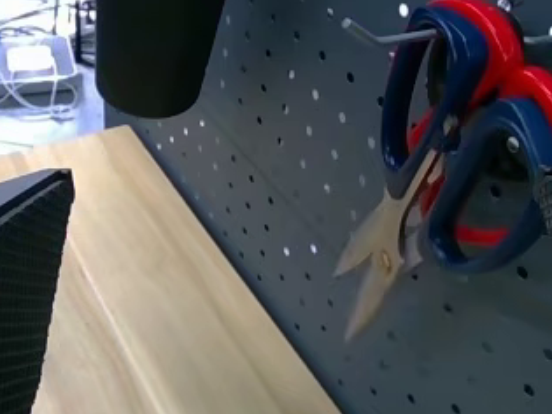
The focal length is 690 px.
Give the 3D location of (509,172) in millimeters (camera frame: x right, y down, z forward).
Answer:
(84, -13, 254)

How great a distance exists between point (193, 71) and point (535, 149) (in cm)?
19.9

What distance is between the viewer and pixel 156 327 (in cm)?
47.6

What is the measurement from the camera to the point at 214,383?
44.9 cm

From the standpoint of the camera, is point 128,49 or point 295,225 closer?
point 128,49

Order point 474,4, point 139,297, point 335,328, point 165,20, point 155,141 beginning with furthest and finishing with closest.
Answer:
point 155,141 → point 139,297 → point 335,328 → point 165,20 → point 474,4

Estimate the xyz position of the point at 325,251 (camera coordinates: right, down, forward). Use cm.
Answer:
(2.8, 2.5, 41.0)

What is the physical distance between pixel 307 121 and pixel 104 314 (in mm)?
206

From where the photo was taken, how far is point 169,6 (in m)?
0.314

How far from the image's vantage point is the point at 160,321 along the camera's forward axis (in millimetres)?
479

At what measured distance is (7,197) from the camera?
84 millimetres

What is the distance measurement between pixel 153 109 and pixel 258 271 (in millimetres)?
170

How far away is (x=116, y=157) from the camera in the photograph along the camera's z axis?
1.989ft

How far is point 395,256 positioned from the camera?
30.4 cm

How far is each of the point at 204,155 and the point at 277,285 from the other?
116 millimetres

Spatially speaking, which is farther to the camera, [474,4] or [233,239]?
[233,239]

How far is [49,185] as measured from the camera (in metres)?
0.096

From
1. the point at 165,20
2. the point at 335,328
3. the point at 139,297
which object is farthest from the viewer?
the point at 139,297

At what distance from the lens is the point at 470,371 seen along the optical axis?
0.326 metres

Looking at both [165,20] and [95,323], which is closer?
[165,20]

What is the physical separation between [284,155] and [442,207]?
17.7 centimetres

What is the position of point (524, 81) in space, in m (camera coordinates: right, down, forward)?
(0.077, -0.039, 0.215)

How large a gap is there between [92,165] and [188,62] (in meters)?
0.275
